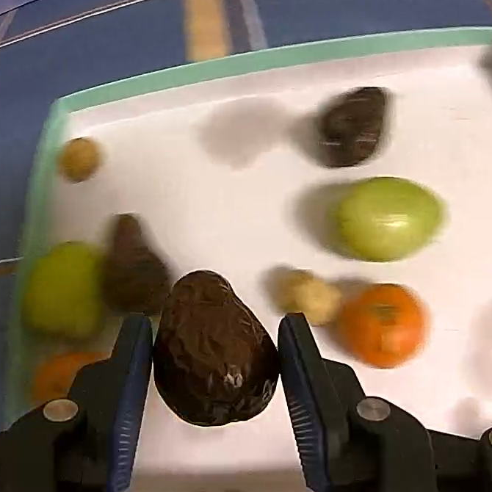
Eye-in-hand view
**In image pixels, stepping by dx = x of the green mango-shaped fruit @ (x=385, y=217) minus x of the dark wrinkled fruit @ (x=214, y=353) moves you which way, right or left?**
right

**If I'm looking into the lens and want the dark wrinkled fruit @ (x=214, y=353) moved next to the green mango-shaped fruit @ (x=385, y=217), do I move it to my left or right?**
left

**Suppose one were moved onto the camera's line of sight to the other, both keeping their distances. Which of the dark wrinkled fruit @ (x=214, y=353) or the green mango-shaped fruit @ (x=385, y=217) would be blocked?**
the green mango-shaped fruit

